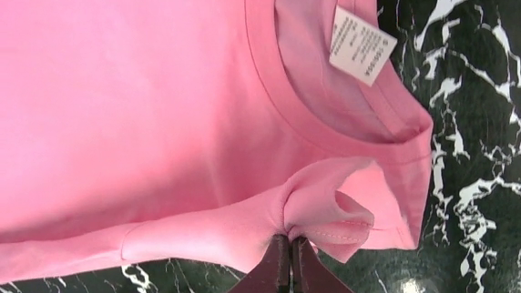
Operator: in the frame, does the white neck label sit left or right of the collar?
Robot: right
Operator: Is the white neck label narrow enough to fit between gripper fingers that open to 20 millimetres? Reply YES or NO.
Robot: NO
